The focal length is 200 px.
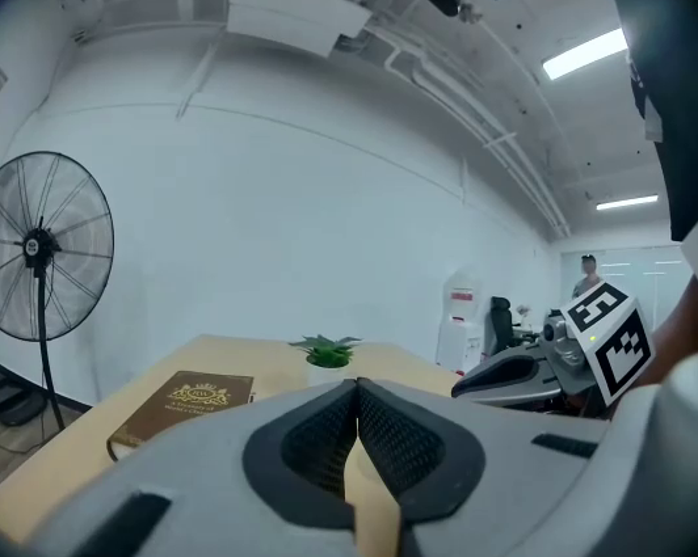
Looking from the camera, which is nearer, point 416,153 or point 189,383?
point 189,383

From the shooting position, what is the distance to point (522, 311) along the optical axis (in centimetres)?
226.1

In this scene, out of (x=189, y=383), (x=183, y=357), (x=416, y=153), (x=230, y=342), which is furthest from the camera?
(x=416, y=153)

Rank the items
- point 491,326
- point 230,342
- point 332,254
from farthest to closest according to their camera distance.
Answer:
point 491,326 > point 332,254 > point 230,342

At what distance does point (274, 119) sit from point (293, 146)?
24.1 cm

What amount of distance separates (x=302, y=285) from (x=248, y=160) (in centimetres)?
82.7

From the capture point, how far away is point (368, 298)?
52.52 inches

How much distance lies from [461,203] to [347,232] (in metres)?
1.35

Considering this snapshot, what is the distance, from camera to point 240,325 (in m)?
1.00

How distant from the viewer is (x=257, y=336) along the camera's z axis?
1037 millimetres

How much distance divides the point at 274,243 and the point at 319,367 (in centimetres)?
86.3

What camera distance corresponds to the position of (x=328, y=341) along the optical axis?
0.49 meters

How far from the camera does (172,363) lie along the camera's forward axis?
433 millimetres

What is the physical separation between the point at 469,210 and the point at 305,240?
5.760 ft

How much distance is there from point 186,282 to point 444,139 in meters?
2.58

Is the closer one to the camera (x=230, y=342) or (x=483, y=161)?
(x=230, y=342)

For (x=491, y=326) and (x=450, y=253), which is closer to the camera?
(x=450, y=253)

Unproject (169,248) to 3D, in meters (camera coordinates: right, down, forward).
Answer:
(-0.954, -0.166, 0.841)

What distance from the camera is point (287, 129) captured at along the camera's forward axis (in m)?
1.11

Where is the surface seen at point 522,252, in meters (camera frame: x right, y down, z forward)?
(2.666, -0.414, 2.468)

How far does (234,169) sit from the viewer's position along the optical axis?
98.1 centimetres

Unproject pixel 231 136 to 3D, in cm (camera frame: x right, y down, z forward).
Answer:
(-71.6, -87.4, 96.2)

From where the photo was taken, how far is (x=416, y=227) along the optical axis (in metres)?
1.53
